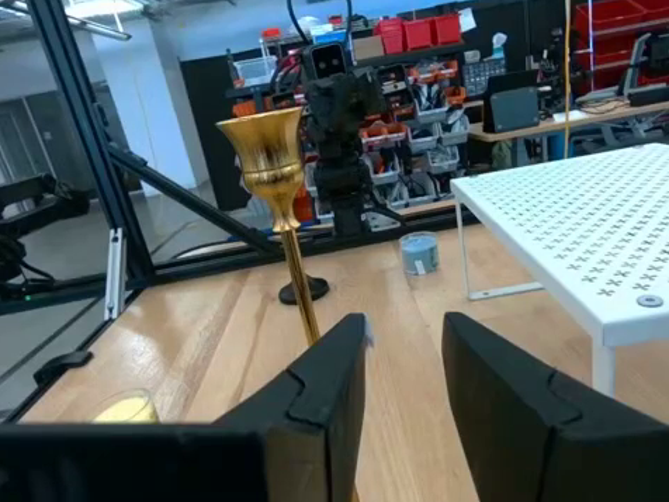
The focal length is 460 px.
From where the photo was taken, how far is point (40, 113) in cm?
447.8

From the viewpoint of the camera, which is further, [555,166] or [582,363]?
[555,166]

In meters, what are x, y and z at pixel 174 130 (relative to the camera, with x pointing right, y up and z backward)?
(-1.650, 1.254, -4.808)

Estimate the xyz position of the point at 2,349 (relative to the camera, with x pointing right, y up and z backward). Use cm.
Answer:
(-208.7, -61.9, -294.5)

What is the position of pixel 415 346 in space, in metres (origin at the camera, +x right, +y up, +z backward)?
(0.080, -0.094, -0.442)

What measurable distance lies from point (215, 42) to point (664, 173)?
4.926 meters

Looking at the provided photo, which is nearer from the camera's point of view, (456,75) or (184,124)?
(456,75)

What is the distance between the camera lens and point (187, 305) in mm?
675

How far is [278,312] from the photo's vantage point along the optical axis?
0.581 meters

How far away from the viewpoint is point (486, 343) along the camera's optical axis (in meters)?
0.084

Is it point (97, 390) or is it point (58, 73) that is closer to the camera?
point (97, 390)

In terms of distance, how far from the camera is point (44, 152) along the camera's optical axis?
14.962 ft

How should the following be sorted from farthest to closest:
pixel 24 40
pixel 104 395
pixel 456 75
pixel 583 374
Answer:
pixel 24 40
pixel 456 75
pixel 104 395
pixel 583 374

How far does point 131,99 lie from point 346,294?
491.7cm

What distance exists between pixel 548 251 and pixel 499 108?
7.218ft

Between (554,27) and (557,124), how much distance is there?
10.104 feet

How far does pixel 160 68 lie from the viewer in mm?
4675

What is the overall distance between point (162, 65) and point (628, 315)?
5215 mm

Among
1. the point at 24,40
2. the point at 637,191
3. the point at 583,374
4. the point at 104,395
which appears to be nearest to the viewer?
the point at 637,191

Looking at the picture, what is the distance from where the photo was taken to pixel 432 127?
230.4 cm

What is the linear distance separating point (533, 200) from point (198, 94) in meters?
4.744

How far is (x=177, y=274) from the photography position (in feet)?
2.589

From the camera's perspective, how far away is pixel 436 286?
21.97 inches
